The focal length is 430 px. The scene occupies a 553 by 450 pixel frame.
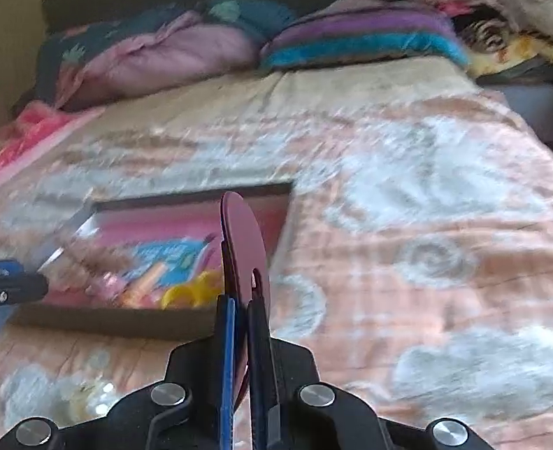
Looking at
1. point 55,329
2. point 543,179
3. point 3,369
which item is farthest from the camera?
point 543,179

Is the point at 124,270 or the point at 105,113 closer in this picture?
the point at 124,270

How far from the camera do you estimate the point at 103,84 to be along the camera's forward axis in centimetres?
141.8

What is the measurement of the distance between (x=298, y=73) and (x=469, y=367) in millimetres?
1110

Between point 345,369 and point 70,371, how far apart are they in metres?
0.241

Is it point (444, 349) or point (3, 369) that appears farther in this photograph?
point (3, 369)

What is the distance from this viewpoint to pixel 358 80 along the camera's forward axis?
1.060 metres

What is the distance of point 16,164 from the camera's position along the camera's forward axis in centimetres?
95.7

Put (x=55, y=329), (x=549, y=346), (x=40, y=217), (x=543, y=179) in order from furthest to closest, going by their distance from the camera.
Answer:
(x=40, y=217) > (x=543, y=179) > (x=55, y=329) > (x=549, y=346)

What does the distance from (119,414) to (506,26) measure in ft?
5.770

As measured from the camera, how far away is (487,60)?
138.4 centimetres

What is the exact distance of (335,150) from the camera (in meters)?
0.676

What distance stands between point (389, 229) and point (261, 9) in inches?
48.63

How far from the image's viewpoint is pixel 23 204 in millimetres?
721

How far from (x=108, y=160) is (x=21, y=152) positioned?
0.439 meters

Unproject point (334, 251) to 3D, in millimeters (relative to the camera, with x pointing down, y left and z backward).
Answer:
(27, -58, -429)

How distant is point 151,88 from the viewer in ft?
4.744

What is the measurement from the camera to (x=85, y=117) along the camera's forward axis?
1.315 meters

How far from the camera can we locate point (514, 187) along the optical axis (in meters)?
0.462

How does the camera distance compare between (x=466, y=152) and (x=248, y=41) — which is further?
(x=248, y=41)

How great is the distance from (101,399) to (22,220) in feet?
1.596

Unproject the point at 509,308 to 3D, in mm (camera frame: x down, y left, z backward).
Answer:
(71, -194, -315)

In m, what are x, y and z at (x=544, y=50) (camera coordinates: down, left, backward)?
(-0.650, -1.057, -1.324)
